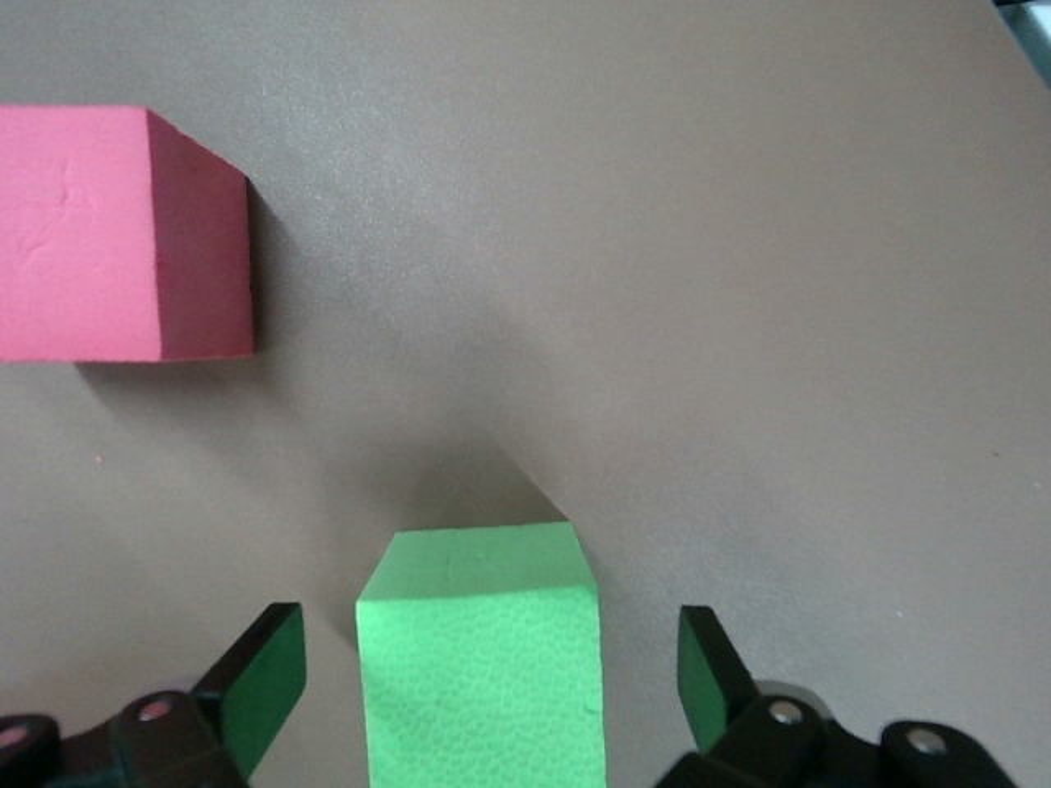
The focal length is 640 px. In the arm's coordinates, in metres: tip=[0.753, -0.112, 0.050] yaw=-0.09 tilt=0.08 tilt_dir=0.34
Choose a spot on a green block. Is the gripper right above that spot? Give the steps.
Green block: pixel (477, 616)
Where the gripper would land: (490, 641)
Offset right in the picture ≈ -0.003 m
Offset up in the picture ≈ 0.010 m
Picture right, in the arm's axes = (cos(yaw), sin(yaw)) = (cos(-0.09), sin(-0.09)) = (0.996, -0.090)
Picture up, in the arm's axes = (-sin(yaw), cos(yaw)) = (0.090, 0.996)
Move = offset right × picture right + offset up × picture up = -0.003 × (0.996, -0.090) + 0.010 × (0.090, 0.996) = (-0.002, 0.010) m
Target = tip + move = (0.753, -0.112) + (-0.002, 0.010) = (0.751, -0.102) m
Length of the move = √((-0.002)² + 0.010²) = 0.010 m
Lined up (within 0.02 m)? 0.010 < 0.02, so yes
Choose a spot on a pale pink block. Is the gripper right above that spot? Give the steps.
Pale pink block: pixel (122, 217)
Where the gripper would land: (490, 641)
Offset right in the picture ≈ -0.084 m
Offset up in the picture ≈ 0.109 m
Picture right, in the arm's axes = (cos(yaw), sin(yaw)) = (cos(-0.09), sin(-0.09)) = (0.996, -0.090)
Picture up, in the arm's axes = (-sin(yaw), cos(yaw)) = (0.090, 0.996)
Move = offset right × picture right + offset up × picture up = -0.084 × (0.996, -0.090) + 0.109 × (0.090, 0.996) = (-0.074, 0.116) m
Target = tip + move = (0.753, -0.112) + (-0.074, 0.116) = (0.679, 0.004) m
Length of the move = √((-0.074)² + 0.116²) = 0.138 m
Lined up (within 0.02 m)? 0.138 ≥ 0.02, so no
